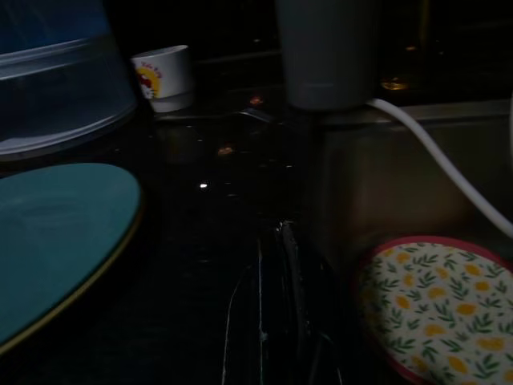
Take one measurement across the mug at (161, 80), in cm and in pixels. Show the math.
Physical span ≈ 7.5 cm
Edge pixels: (140, 85), (191, 75)
Apparent span = √((191 - 140)² + (85 - 75)²) = 52 px
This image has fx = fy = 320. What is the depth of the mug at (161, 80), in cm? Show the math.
Distance = focal length × physical span / apparent span = 320 × 7.5 / 52 = 46.2 cm
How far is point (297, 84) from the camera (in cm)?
38.8
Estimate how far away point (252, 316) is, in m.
0.070
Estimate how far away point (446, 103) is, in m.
0.389
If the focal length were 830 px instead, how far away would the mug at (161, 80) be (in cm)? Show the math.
Distance = focal length × physical span / apparent span = 830 × 7.5 / 52 = 119.7 cm
